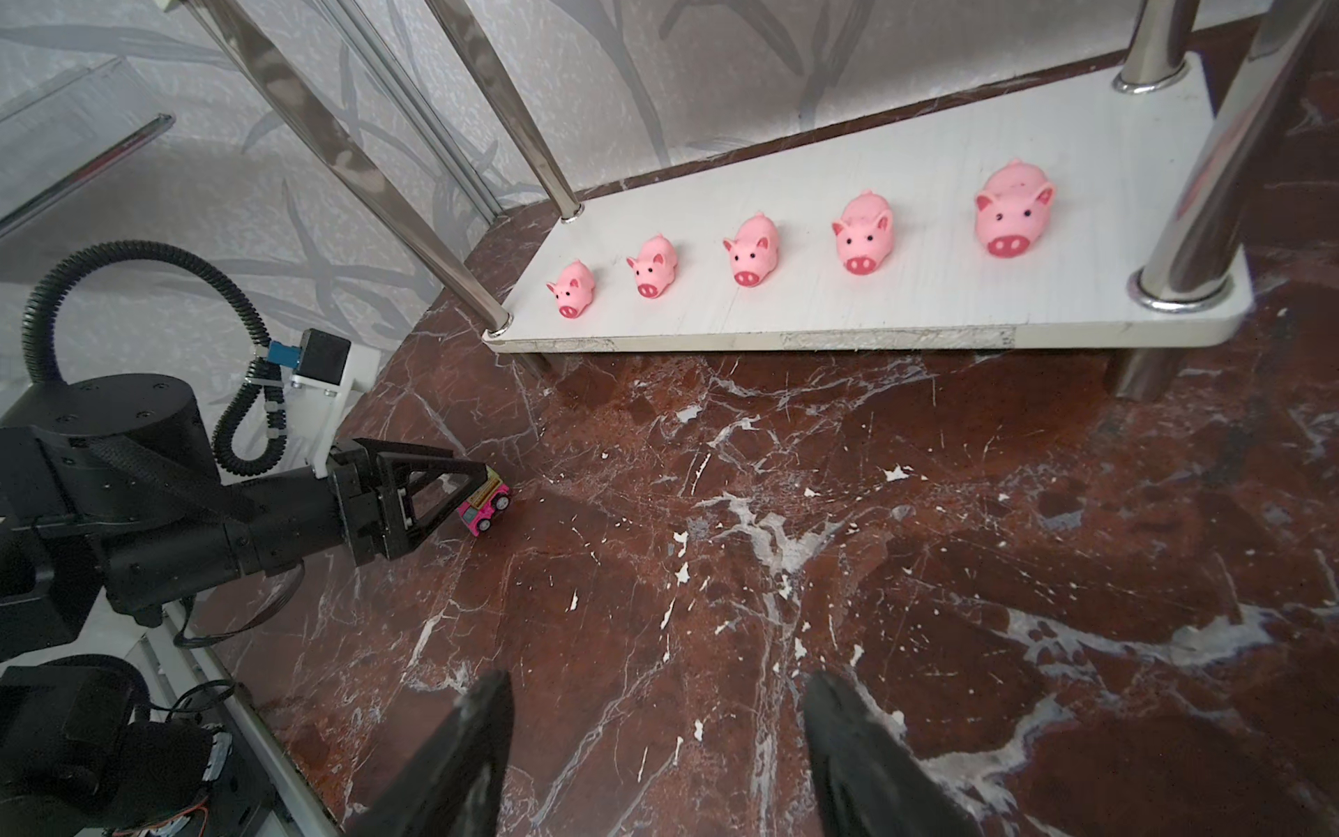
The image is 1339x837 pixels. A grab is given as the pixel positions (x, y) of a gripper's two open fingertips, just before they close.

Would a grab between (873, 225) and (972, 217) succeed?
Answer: No

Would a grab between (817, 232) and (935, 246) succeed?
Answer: Yes

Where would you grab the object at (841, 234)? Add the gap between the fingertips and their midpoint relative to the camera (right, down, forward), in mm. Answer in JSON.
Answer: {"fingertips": [[829, 241], [914, 243]], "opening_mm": 52, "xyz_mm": [134, -104, 291]}

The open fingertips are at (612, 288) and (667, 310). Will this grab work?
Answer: No

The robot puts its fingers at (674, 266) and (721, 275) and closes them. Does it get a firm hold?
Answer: No

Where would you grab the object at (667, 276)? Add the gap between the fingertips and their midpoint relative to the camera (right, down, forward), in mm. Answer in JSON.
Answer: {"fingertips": [[627, 274], [690, 280]], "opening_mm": 69, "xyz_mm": [4, -107, 375]}

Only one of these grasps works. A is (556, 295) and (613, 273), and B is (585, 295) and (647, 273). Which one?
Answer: A

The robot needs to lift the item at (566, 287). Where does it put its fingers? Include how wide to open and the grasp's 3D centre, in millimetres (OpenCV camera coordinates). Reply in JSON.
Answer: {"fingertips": [[560, 326], [596, 267]], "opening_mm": 68, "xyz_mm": [-64, -103, 414]}

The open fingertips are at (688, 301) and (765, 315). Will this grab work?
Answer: No

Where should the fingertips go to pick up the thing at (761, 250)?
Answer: [[720, 252], [799, 272]]

